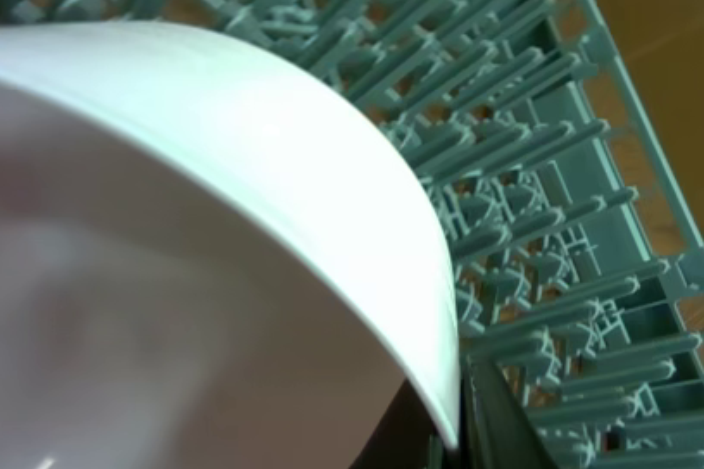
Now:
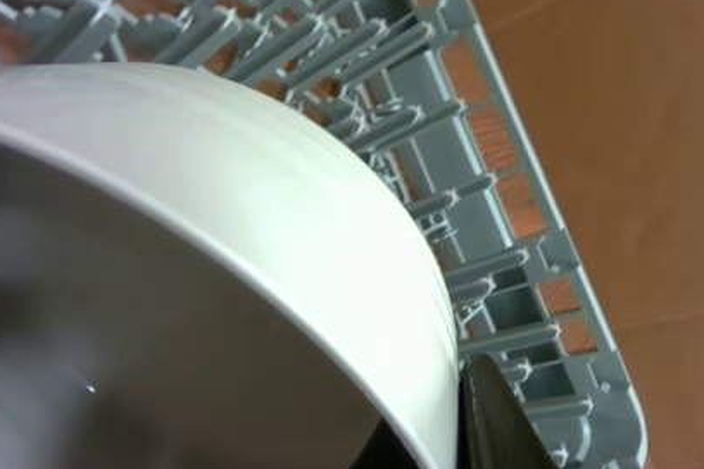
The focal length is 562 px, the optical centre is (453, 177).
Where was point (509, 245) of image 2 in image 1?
[646, 260]
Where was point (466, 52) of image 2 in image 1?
[607, 83]
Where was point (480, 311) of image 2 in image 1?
[618, 325]
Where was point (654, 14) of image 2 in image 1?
out of view
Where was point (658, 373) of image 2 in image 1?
out of view
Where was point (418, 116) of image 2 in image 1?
[568, 131]
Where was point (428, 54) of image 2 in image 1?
[571, 85]
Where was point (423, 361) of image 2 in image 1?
on the gripper
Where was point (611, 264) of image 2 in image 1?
out of view
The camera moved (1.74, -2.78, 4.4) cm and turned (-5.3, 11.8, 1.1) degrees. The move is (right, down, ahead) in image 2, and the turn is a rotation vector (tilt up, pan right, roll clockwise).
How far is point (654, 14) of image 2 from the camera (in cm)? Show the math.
Match in image 1: out of view, so can't triangulate
Depth: about 54.6 cm
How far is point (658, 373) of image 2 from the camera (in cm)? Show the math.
Match in image 1: out of view, so can't triangulate
Depth: about 60.9 cm
